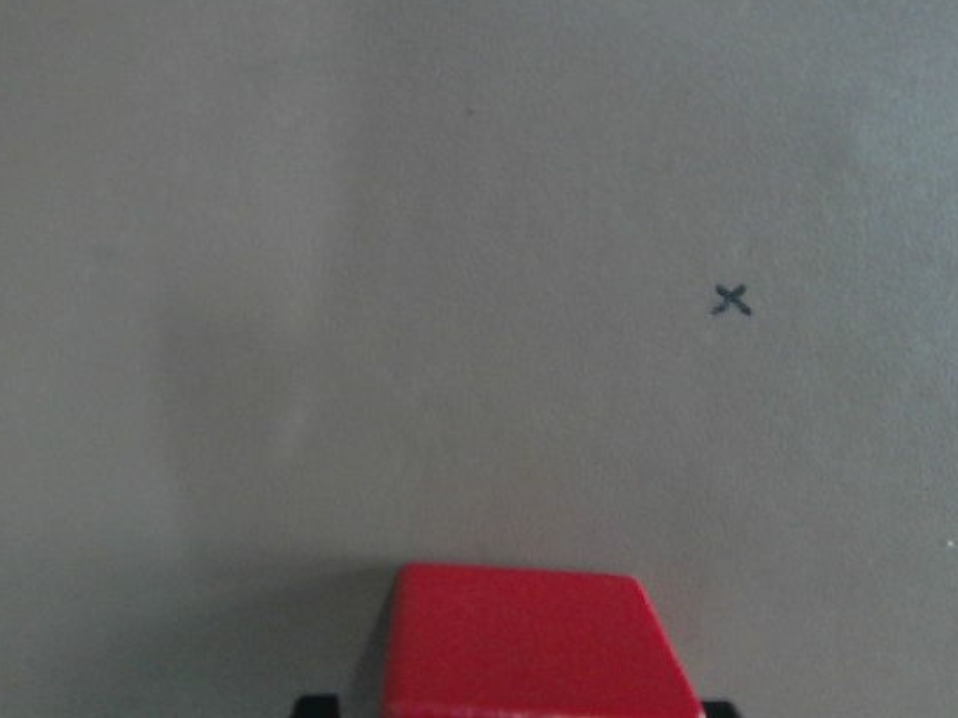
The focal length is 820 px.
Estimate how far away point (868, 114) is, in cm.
16.1
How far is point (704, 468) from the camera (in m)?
0.170
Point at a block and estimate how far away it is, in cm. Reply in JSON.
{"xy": [491, 642], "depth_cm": 14.2}
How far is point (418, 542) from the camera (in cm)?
17.3
